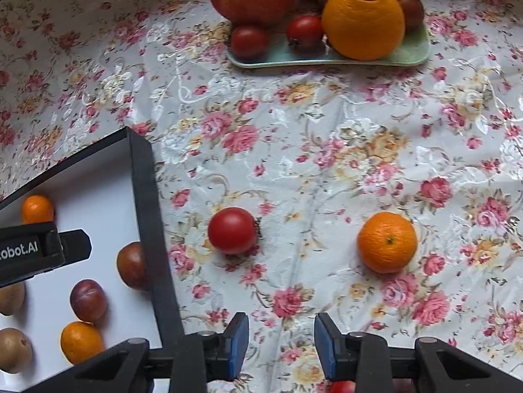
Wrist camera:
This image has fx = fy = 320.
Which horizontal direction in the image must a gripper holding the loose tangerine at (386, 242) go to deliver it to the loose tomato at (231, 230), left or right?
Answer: left
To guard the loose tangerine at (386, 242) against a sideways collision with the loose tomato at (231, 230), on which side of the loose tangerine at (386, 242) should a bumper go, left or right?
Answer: left
